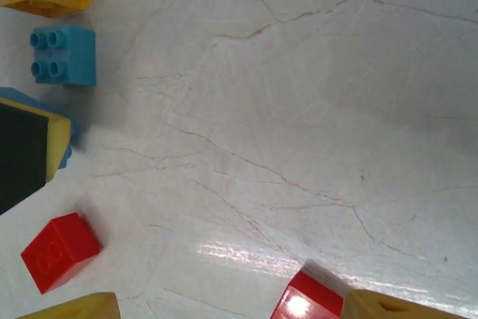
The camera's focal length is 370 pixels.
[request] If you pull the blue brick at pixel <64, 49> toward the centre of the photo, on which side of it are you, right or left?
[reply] right
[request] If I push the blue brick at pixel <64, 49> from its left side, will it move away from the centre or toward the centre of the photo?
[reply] toward the centre
